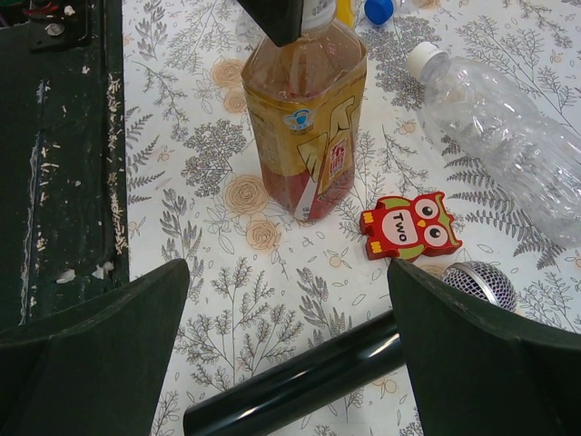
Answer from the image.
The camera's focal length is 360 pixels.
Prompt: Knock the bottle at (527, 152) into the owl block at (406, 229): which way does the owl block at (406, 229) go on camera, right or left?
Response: left

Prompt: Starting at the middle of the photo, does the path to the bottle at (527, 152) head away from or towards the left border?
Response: away from

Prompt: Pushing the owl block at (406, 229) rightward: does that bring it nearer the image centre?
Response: no

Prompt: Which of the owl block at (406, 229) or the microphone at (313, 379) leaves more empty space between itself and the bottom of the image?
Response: the owl block

